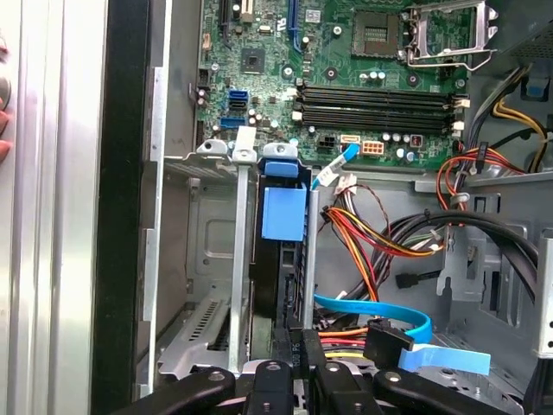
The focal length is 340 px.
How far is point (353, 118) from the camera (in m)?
0.308
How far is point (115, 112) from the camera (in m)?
0.155
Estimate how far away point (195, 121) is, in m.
0.312
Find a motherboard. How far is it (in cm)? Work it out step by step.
Position in the image: (314, 73)
Endpoints: (198, 79), (465, 85)
Span in the image = √((465 - 198)² + (85 - 79)²) = 267 px
True span ≈ 24.3 cm
Depth = focal length · true span / span in the image = 340 · 24.3 / 267 = 30.9 cm
